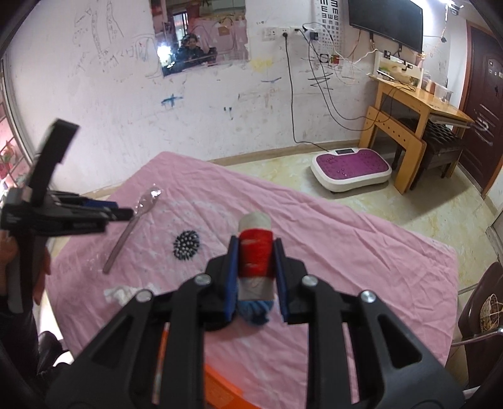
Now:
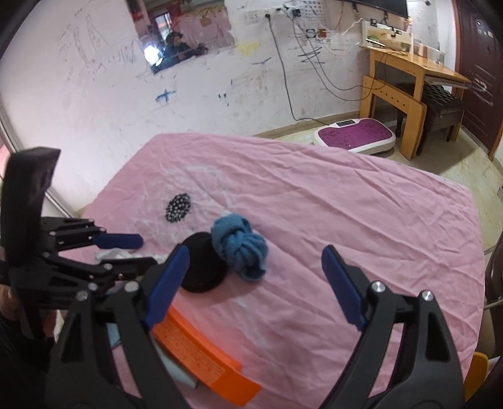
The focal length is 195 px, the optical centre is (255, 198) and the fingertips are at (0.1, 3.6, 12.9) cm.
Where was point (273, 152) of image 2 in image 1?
[282, 200]
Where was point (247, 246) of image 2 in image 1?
[258, 302]
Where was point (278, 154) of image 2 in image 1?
[286, 204]
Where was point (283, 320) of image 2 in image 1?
[280, 358]
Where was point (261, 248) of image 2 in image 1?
[269, 304]
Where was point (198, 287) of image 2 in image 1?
[207, 327]
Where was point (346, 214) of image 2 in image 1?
[343, 274]
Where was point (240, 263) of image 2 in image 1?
[250, 314]
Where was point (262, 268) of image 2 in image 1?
[266, 318]
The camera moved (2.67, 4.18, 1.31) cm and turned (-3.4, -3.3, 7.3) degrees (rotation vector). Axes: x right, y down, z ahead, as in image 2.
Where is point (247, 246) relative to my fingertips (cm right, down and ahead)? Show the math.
In image 1: (258, 302)
Lens distortion: too large to triangulate
Depth ≈ 13.6 cm
Right of the camera = (x − centre x) × depth ÷ focal length = (247 − 255) × 13.6 ÷ 195 = -0.6 cm
Down from the camera = (y − centre y) × depth ÷ focal length = (246 − 198) × 13.6 ÷ 195 = 3.3 cm
Offset = (right, down, depth) − fingertips = (-0.6, 3.3, 13.6) − (0.1, 3.6, 12.9) = (-0.7, -0.3, 0.7) cm
Would closing now pinch that exact spot? maybe
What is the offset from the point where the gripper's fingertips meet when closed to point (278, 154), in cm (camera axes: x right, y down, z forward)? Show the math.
In image 1: (286, 204)
Lens distortion: small
With the camera's turn undone = (286, 204) rotated by (3.4, 3.3, -7.3) degrees = (297, 188)
Disparity in y = 188 − 154 = 34 px
Pixels from centre = 188 − 198 = -10 px
Depth = (focal length × move down − pixels from centre × move ahead) ÷ disparity = (195 × 4.18 − (-10) × 1.31) ÷ 34 = (815.1 − (-13.1)) ÷ 34 = 828.2 ÷ 34 = 24.4 cm
Right of the camera ≈ 3.0 cm
Down from the camera ≈ -5.6 cm
Offset = (right, down, depth) − fingertips = (3.0, -5.6, 24.4) − (0.1, 3.6, 12.9) = (2.9, -9.2, 11.5) cm
Would closing now pinch that exact spot? no
